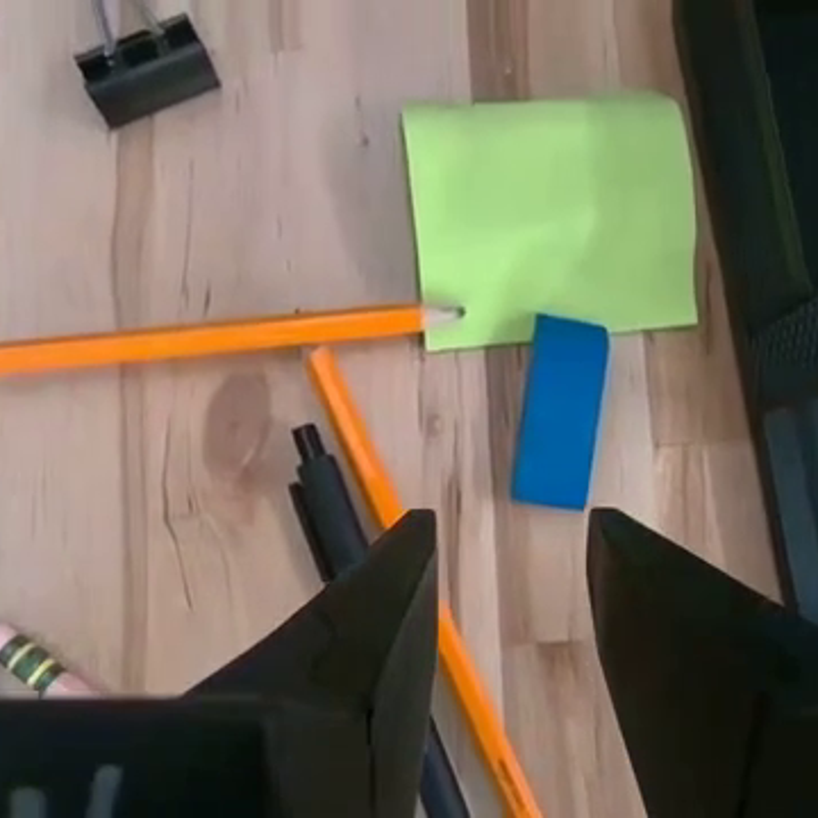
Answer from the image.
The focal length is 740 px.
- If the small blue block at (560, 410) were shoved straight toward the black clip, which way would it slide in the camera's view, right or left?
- Left
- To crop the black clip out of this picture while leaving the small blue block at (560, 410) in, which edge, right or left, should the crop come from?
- Left
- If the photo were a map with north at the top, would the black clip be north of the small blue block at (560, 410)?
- Yes
